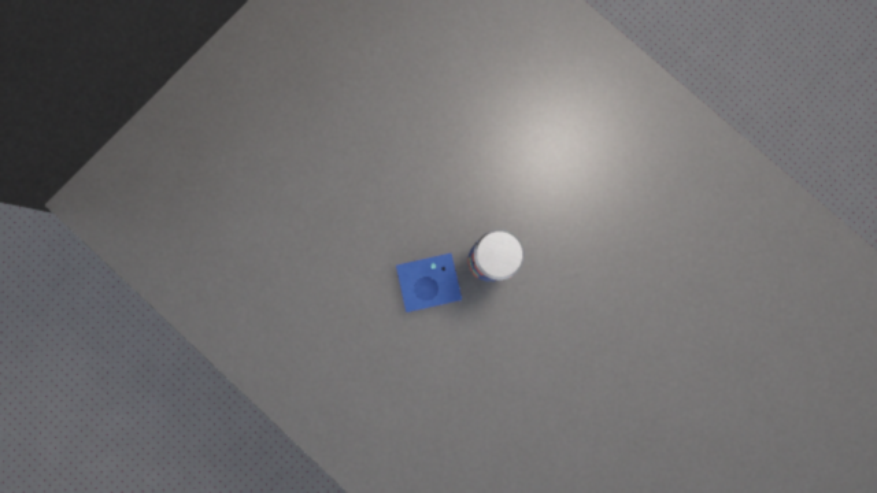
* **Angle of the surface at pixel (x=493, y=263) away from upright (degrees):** 90
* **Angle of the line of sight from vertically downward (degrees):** 5
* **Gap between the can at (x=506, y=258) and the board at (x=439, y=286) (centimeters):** 2
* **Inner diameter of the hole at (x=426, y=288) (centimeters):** 4
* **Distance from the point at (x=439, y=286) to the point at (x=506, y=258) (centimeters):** 14
